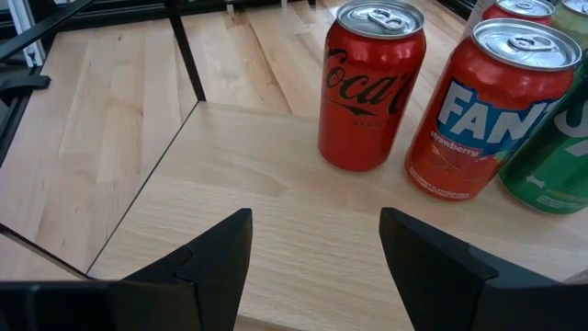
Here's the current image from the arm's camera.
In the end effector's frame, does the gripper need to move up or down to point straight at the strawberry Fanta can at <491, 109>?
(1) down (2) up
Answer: 2
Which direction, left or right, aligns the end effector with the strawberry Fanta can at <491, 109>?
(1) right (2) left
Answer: 1
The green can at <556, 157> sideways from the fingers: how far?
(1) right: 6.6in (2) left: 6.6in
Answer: 1
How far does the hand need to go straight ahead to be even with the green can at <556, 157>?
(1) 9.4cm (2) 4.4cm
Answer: 1
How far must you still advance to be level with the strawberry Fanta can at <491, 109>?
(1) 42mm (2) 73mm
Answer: 2
